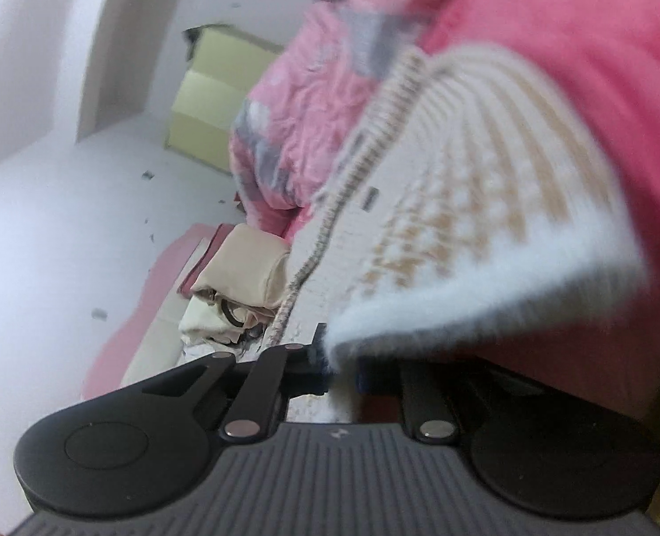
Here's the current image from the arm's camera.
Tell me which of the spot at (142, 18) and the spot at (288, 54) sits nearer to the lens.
spot at (288, 54)
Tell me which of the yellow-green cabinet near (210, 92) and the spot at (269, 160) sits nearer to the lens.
spot at (269, 160)
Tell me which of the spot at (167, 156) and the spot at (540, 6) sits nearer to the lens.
spot at (540, 6)
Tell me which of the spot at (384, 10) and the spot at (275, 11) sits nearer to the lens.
spot at (384, 10)
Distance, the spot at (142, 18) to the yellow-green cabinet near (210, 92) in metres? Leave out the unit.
1.23
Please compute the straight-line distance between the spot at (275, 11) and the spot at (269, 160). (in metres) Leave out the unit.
1.88
